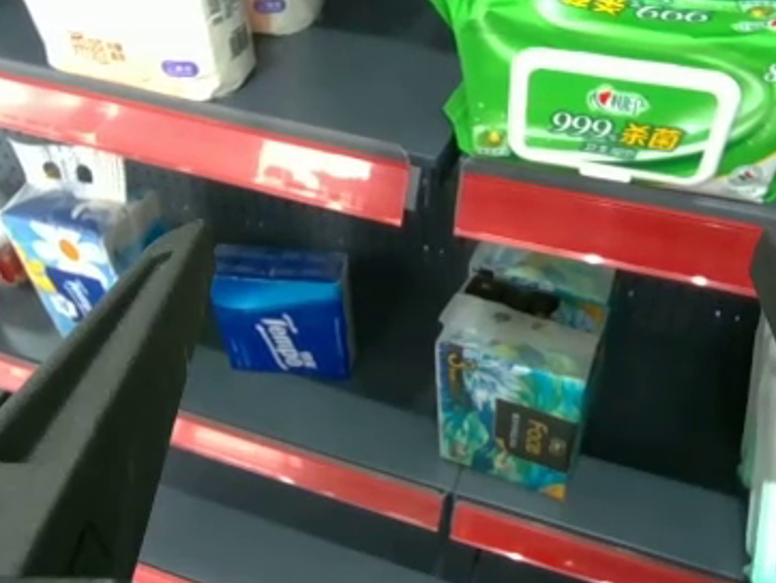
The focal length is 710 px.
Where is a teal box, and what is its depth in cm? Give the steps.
Pixel: (513, 359)
Edges: (438, 373), (583, 417)
Size in the image = √((583 - 438)² + (417 - 373)²) = 152 px
Actual size ≈ 13.1 cm
Depth = focal length × actual size / size in the image = 710 × 13.1 / 152 = 61.2 cm
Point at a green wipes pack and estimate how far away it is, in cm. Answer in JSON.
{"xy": [646, 80], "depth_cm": 35.2}
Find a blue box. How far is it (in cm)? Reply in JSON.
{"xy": [279, 290], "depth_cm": 72.5}
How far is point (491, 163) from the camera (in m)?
0.419
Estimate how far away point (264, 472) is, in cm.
75.0
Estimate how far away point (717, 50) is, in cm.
33.7
